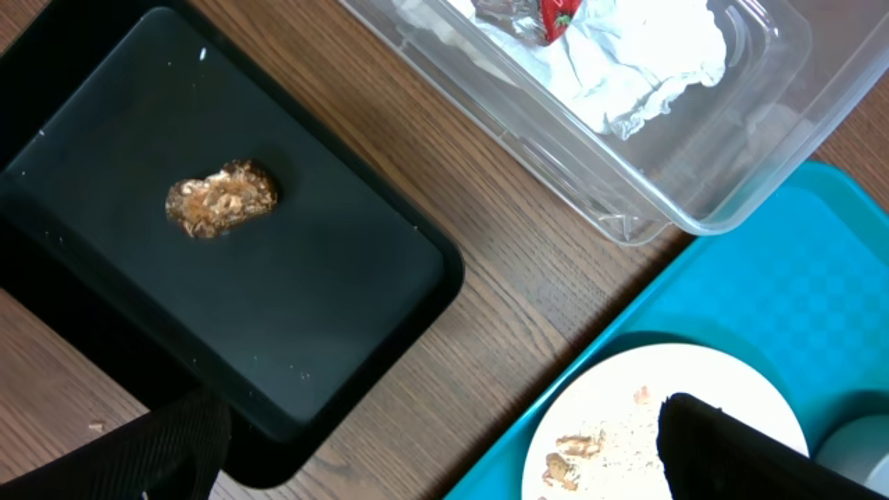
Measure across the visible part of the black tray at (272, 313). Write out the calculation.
Real span ≈ 19.0 cm
Edge pixels: (75, 346), (294, 103)
Span in pixels = sqrt((294 - 75)^2 + (346 - 103)^2) = 327 px
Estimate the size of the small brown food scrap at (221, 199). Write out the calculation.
Real span ≈ 6.5 cm
Edge pixels: (172, 219), (271, 180)
Span in pixels = sqrt((271 - 172)^2 + (219 - 180)^2) = 106 px
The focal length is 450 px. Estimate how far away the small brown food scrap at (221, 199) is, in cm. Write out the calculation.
Distance = focal length * real span / span in pixels = 450 * 6.5 / 106 = 27.6 cm
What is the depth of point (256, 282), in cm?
29.3
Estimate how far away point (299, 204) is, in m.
0.292
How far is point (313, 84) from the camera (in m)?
0.293
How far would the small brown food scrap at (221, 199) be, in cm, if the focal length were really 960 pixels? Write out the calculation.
Distance = focal length * real span / span in pixels = 960 * 6.5 / 106 = 58.9 cm
